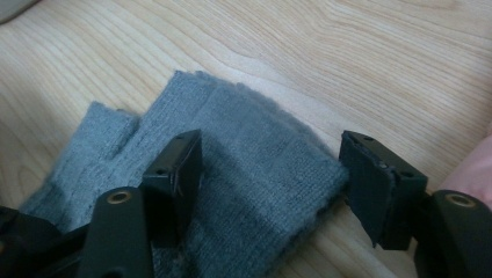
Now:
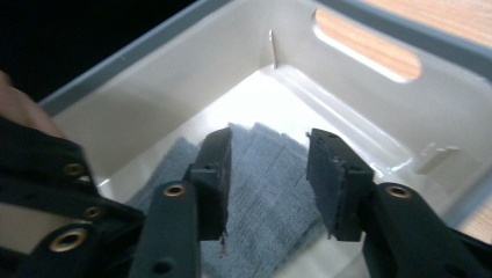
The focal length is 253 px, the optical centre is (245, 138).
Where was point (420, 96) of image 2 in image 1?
out of view
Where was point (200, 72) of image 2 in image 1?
out of view
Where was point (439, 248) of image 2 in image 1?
on the gripper
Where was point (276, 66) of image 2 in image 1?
out of view
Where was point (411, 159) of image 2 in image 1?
out of view
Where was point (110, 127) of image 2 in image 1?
out of view
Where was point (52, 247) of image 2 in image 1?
on the gripper
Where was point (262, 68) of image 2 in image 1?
out of view
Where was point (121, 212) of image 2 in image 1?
moved
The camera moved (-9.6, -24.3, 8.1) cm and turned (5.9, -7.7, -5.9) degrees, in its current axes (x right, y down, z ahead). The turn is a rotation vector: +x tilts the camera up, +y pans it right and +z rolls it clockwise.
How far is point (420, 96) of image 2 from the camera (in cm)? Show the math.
Same point in image 1: out of view, so can't triangulate
Depth by eye ≈ 14.6 cm
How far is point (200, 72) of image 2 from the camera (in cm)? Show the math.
Same point in image 1: out of view, so can't triangulate
Depth by eye ≈ 21.5 cm
